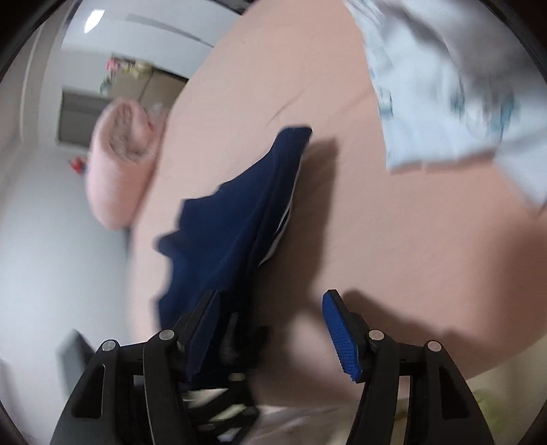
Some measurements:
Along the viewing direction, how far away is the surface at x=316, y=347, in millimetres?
About 126 mm.
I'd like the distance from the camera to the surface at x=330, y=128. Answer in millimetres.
About 143 mm.
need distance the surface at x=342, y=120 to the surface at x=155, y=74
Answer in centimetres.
About 208.0 cm.
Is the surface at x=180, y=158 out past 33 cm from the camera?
Yes.
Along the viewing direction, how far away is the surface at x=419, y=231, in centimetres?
About 8.9 cm.
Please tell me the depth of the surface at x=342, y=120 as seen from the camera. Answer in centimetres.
About 13.5 cm.
